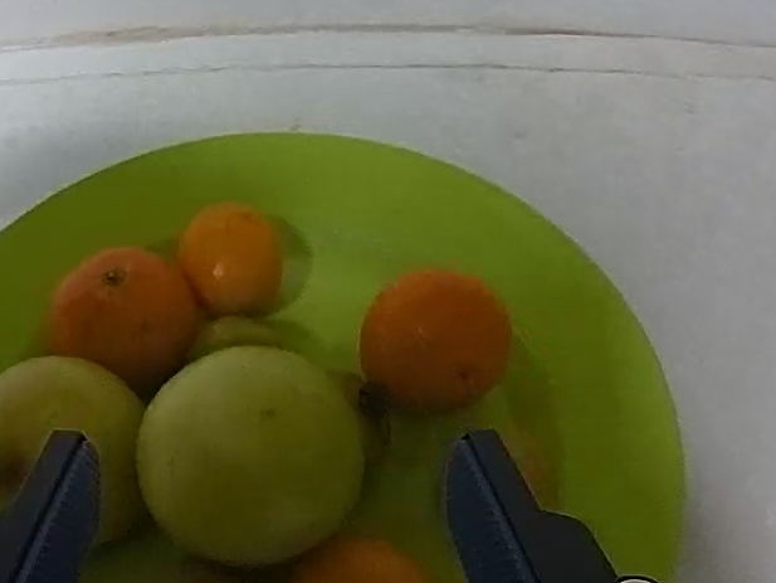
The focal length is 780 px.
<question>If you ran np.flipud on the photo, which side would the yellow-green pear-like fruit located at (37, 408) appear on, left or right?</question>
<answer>left</answer>
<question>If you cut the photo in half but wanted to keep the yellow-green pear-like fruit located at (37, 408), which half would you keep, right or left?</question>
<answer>left</answer>
